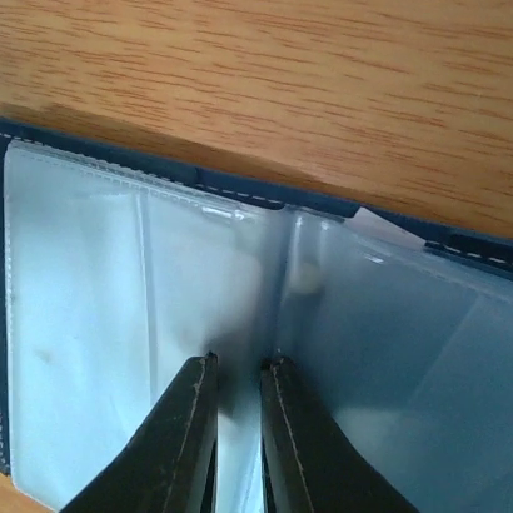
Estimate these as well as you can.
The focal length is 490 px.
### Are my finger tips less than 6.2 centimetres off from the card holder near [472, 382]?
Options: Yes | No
Yes

